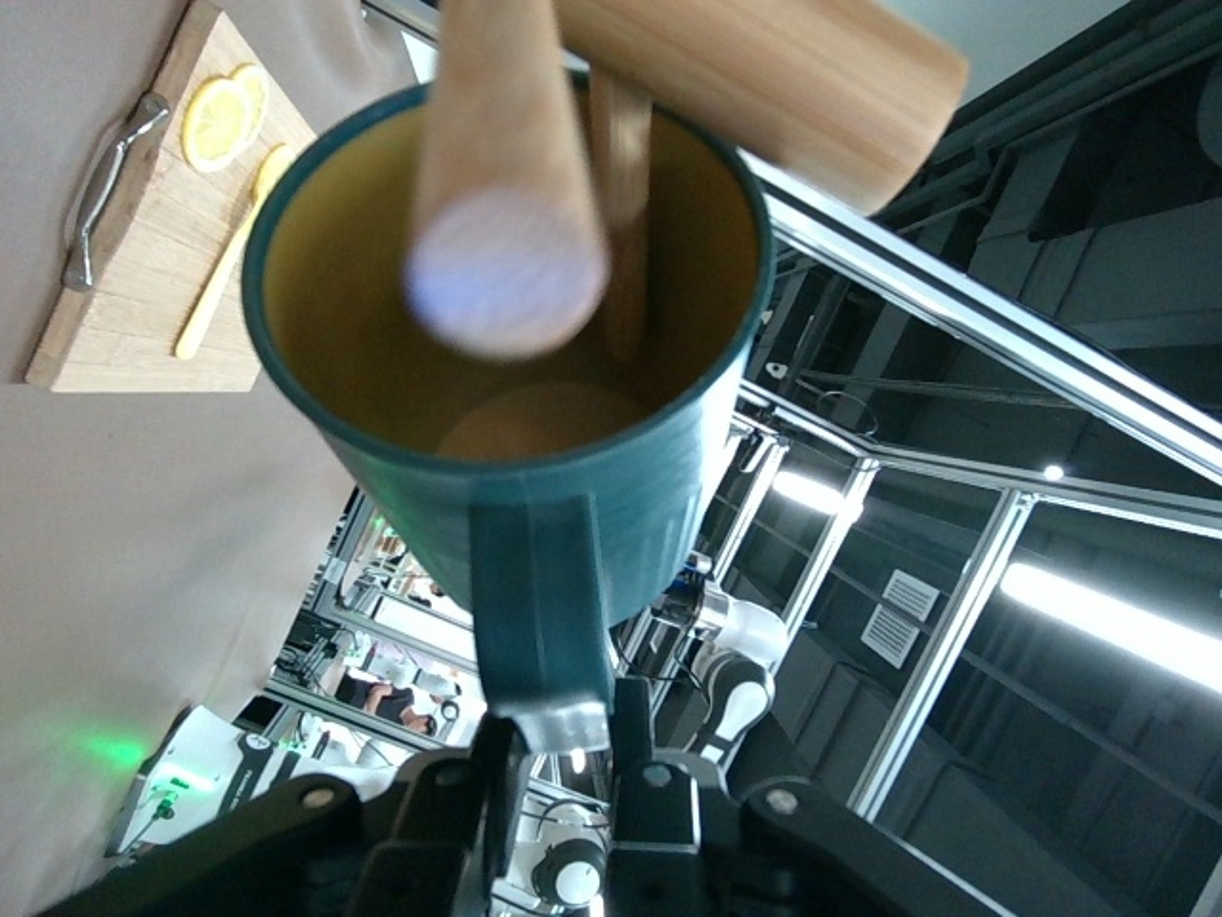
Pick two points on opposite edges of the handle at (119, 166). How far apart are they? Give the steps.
Physical span: about 11.7 cm
Endpoints: (66, 286), (152, 94)
Span in pixels = sqrt((152 - 66)^2 + (286 - 94)^2) = 210 px
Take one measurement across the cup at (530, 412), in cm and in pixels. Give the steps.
Physical span: about 7.2 cm
Endpoints: (253, 336), (719, 464)
Span in pixels = sqrt((719 - 253)^2 + (464 - 336)^2) = 483 px
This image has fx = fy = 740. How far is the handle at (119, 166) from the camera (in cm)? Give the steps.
Depth = focal length * physical span / span in pixels = 740 * 11.7 / 210 = 41.2 cm
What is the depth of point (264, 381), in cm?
82.0
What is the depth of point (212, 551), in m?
0.912
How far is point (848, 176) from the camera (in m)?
0.115
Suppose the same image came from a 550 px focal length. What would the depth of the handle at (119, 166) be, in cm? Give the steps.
Depth = focal length * physical span / span in pixels = 550 * 11.7 / 210 = 30.6 cm
